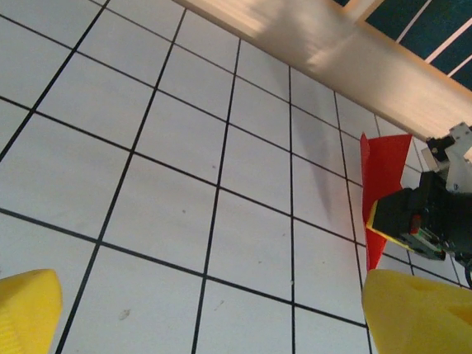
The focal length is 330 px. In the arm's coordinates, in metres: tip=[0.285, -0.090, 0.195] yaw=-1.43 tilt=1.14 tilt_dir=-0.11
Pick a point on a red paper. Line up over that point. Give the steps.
Red paper: at (383, 154)
Going straight down, the gripper lands at: (86, 350)
Error right in the image ≈ 0.317 m
Error up in the image ≈ 0.234 m
Image right, in the arm's axes = (cos(yaw), sin(yaw)) = (cos(-1.43), sin(-1.43)) = (0.140, -0.990)
Image up, in the arm's axes = (-sin(yaw), cos(yaw)) = (0.990, 0.140)
Move = error right × image right + error up × image up = 0.317 × (0.140, -0.990) + 0.234 × (0.990, 0.140) = (0.276, -0.281) m
New position = tip + move = (0.285, -0.090) + (0.276, -0.281) = (0.561, -0.371) m
Distance to move = √(0.276² + (-0.281)²) = 0.394 m
Lined up before the move (within 0.02 m)? 0.394 ≥ 0.02, so no
